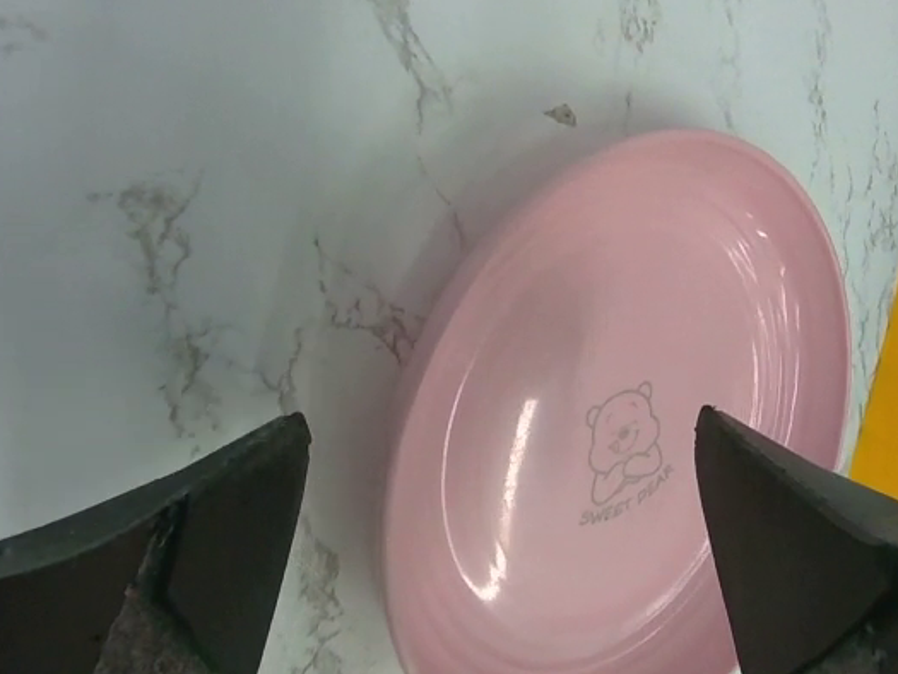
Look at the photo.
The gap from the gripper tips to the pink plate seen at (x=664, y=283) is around 104 millimetres.
